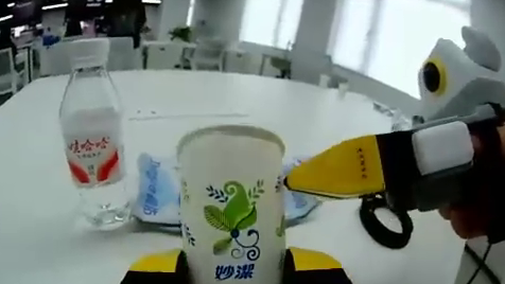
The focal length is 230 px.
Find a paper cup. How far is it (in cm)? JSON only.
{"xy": [230, 162], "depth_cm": 9.4}
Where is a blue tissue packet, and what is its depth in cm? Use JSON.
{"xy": [157, 202], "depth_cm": 23.8}
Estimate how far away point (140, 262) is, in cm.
8.9
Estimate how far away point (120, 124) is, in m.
0.171
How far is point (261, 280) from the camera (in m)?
0.088
